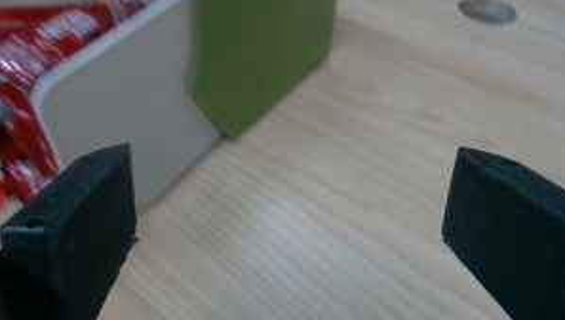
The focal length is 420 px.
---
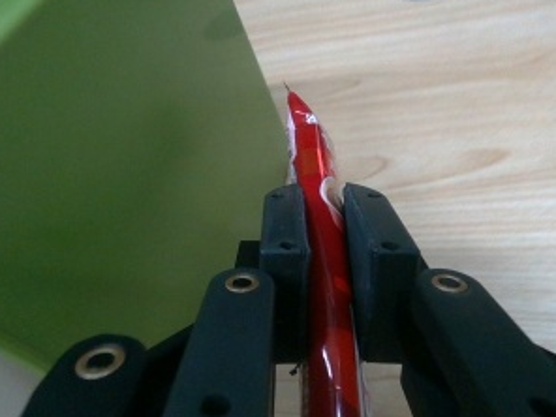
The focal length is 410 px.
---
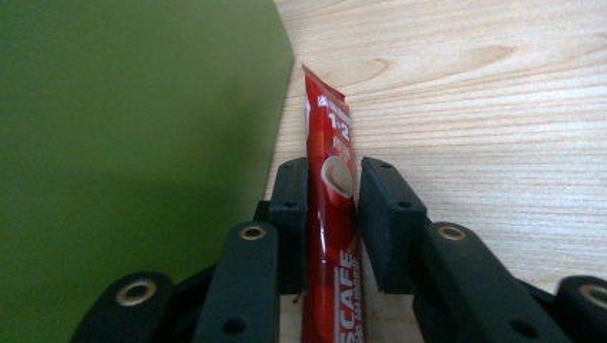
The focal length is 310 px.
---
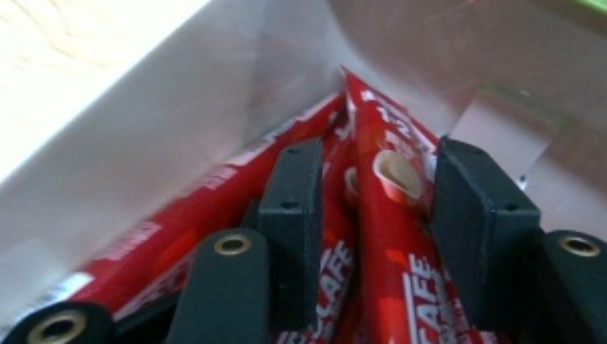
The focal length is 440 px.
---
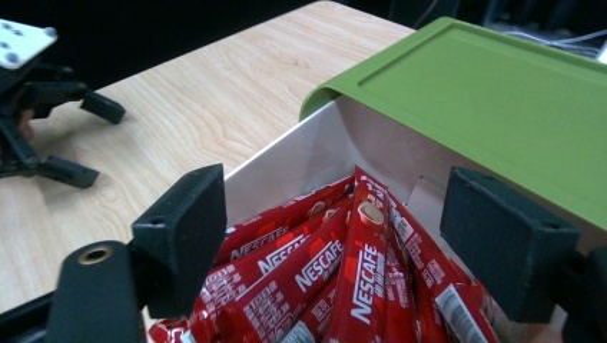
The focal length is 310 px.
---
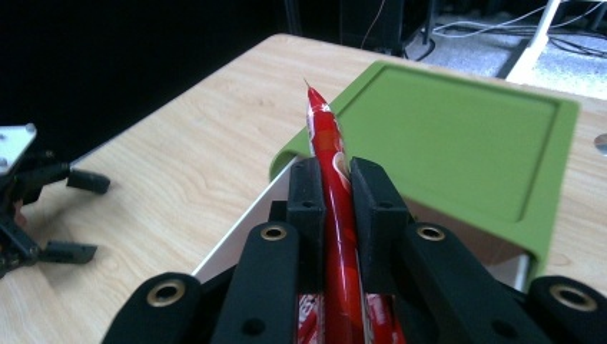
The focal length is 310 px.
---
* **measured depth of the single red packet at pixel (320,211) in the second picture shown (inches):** 4.1
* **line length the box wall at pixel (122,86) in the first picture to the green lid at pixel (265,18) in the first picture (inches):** 3.8
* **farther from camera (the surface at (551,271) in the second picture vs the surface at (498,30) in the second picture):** surface at (498,30) in the second picture
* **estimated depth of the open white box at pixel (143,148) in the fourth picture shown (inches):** 3.6
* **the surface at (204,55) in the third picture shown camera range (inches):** 3.6
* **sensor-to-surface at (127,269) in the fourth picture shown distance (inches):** 3.0
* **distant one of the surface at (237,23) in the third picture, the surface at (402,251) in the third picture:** surface at (237,23) in the third picture
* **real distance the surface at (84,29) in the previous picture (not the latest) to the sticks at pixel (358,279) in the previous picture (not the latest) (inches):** 31.5
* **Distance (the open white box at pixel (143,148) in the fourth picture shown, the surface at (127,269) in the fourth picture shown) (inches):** 1.0
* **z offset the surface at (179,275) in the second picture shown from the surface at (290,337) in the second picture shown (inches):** 0.9
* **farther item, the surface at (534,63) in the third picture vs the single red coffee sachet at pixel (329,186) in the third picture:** surface at (534,63) in the third picture
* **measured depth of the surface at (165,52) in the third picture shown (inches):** 3.0
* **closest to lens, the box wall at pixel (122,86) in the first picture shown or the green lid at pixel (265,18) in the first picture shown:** box wall
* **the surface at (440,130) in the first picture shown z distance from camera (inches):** 11.3
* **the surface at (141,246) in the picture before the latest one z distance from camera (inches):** 2.5
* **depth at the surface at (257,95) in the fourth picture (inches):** 4.7
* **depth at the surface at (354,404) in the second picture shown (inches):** 2.9
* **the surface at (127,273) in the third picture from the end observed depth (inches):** 3.0
